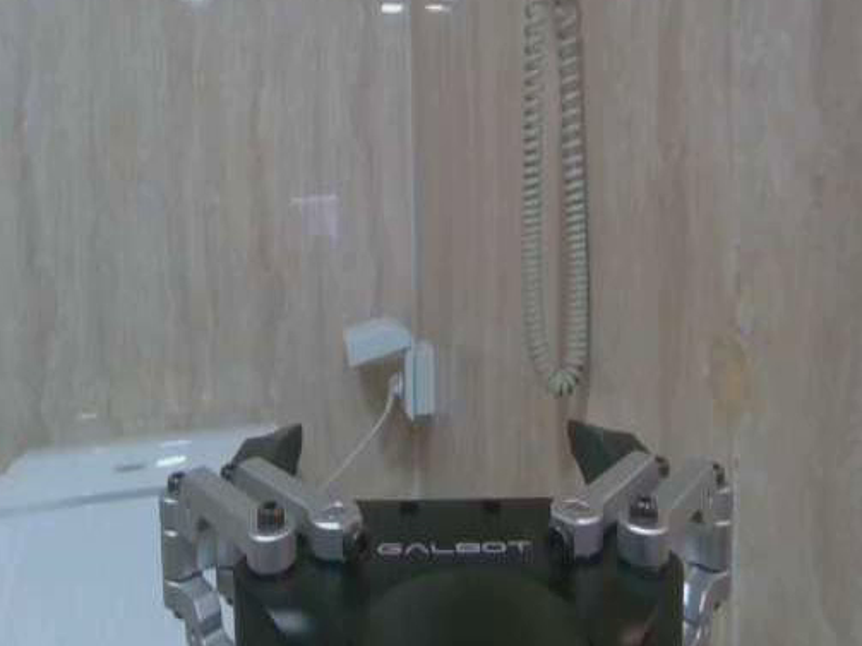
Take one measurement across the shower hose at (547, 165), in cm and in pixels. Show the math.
Real size ≈ 4.6 cm
Edge pixels: (523, 165), (585, 165)
Size in pixels = 585 - 523 = 62 px
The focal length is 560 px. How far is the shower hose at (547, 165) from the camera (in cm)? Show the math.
Distance from the camera = focal length * real size / size in pixels = 560 * 4.6 / 62 = 41.5 cm
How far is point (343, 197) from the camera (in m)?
0.997
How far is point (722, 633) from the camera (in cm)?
28.3
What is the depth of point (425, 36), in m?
0.919
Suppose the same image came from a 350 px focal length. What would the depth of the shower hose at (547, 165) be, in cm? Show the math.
Distance from the camera = focal length * real size / size in pixels = 350 * 4.6 / 62 = 26.0 cm
